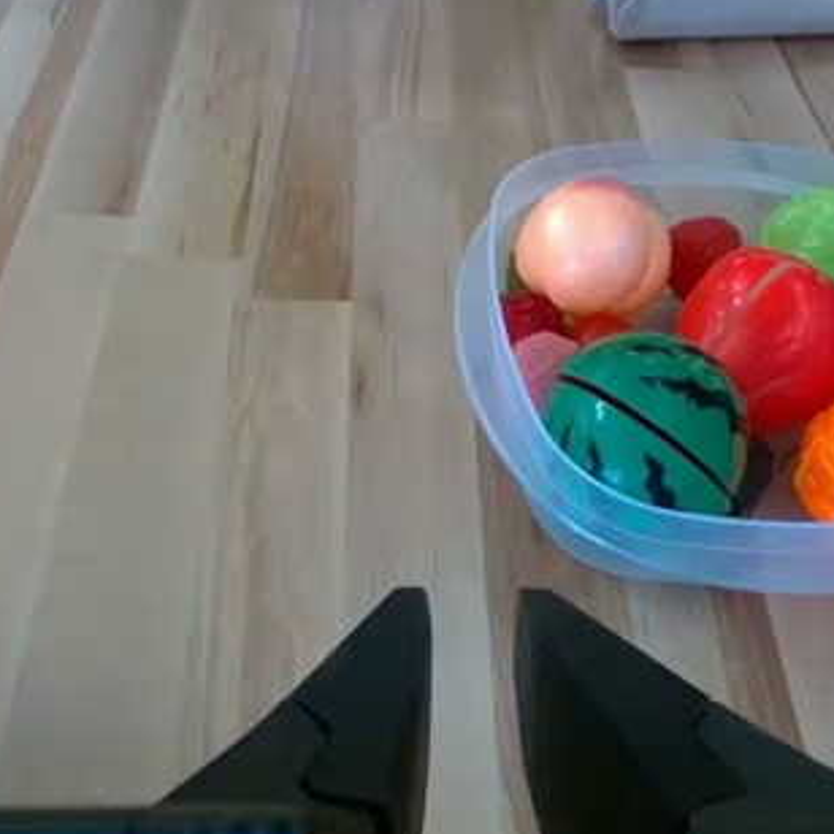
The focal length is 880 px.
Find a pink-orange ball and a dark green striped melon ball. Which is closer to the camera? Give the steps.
Pink-orange ball: pixel (597, 242), depth ≈ 28.7 cm
Dark green striped melon ball: pixel (645, 407), depth ≈ 24.0 cm
Depths: 24.0 < 28.7
Closer to the camera: dark green striped melon ball
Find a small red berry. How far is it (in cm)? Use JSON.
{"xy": [705, 239], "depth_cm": 31.5}
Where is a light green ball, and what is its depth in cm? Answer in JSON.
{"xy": [824, 226], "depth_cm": 29.3}
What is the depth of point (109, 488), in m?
0.281
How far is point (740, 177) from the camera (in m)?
0.380
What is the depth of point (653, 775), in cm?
6.4
